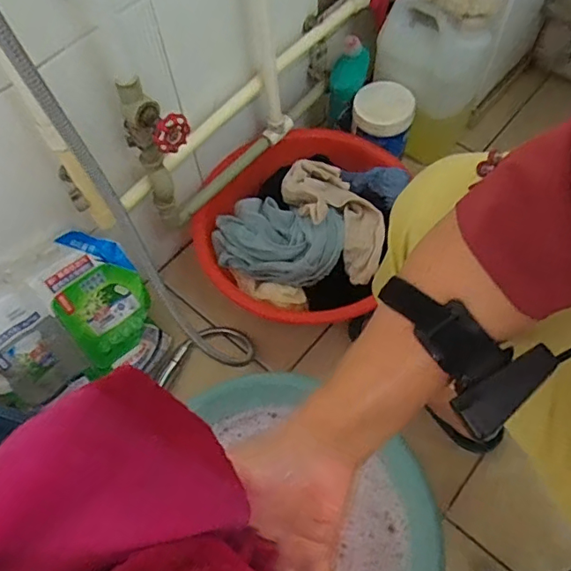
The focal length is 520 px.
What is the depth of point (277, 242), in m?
0.758
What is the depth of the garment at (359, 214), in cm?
80.0
